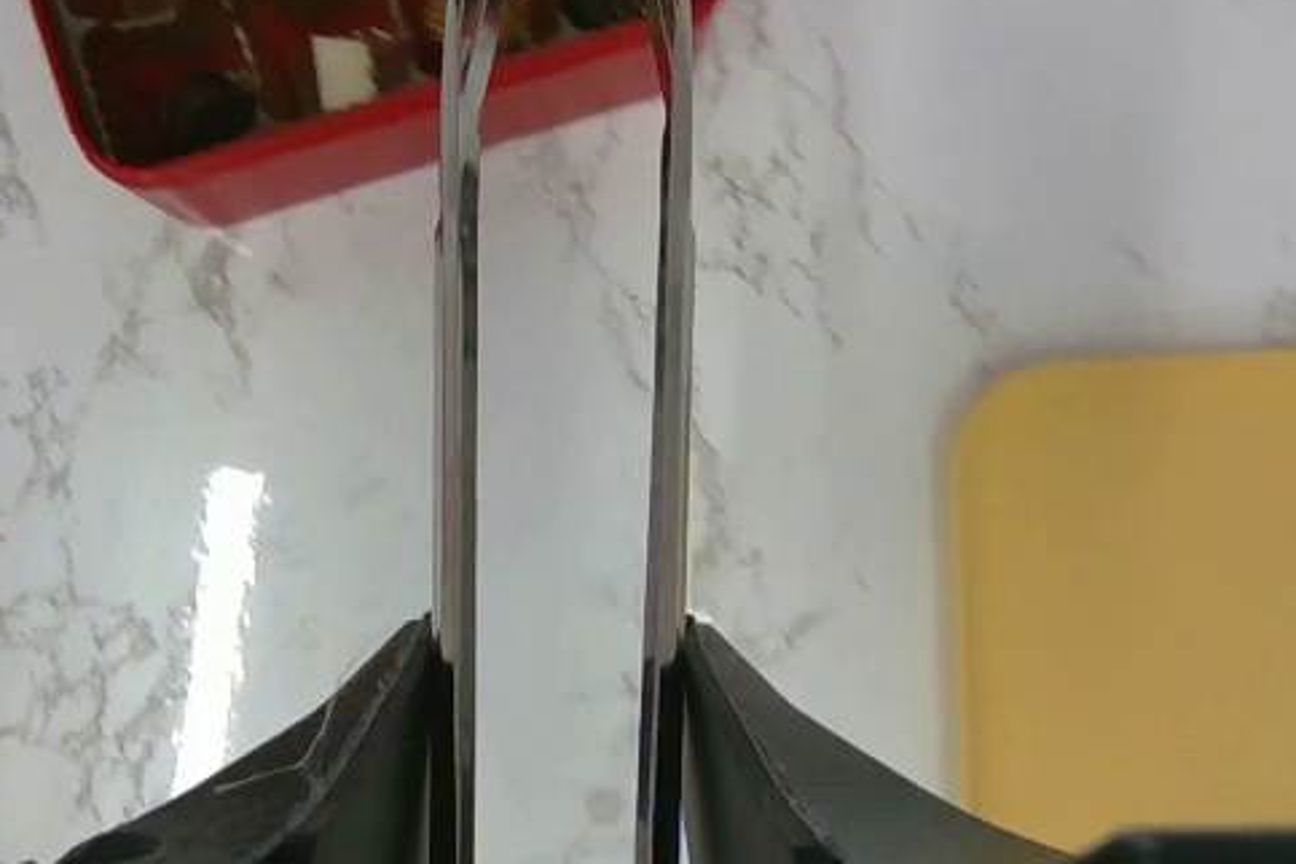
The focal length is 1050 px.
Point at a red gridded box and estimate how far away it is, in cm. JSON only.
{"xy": [570, 76], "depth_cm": 28.7}
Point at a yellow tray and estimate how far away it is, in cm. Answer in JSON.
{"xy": [1192, 540], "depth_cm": 34.3}
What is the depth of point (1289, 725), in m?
0.347
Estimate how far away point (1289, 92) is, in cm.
33.7
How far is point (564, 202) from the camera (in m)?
0.335
